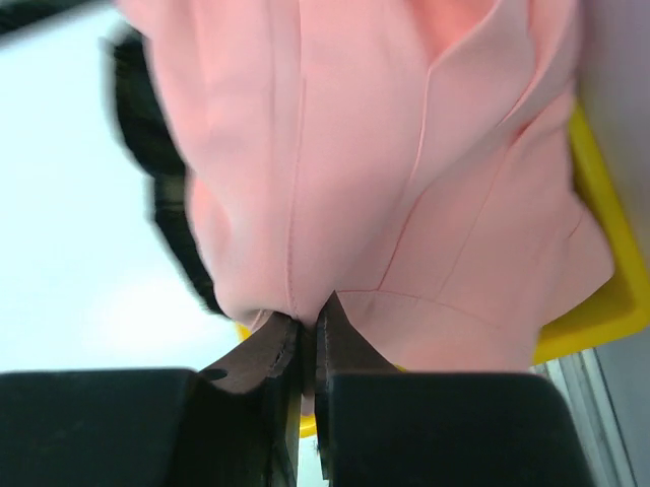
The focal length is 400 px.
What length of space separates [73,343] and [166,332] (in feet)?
0.292

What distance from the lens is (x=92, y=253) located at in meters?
0.351

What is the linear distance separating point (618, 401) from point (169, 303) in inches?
14.16

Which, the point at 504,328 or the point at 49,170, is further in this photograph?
the point at 49,170

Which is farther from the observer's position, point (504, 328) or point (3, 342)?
point (3, 342)

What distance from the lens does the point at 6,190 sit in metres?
0.362

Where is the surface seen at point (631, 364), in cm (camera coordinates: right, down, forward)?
(21.0, 8.2, 27.3)

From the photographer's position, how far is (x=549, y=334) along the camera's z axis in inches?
9.84

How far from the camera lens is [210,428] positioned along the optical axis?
0.038 meters

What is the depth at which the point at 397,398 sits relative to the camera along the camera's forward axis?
1.27 inches

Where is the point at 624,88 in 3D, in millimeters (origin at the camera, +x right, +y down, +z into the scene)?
(156, -83, 209)

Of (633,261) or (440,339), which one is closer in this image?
(440,339)

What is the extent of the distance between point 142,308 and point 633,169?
1.192 feet

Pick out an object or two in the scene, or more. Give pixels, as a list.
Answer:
- pink skirt (385, 152)

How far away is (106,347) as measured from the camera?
34.8cm

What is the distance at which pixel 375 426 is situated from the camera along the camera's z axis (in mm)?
31

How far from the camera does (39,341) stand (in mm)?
357

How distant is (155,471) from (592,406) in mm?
358
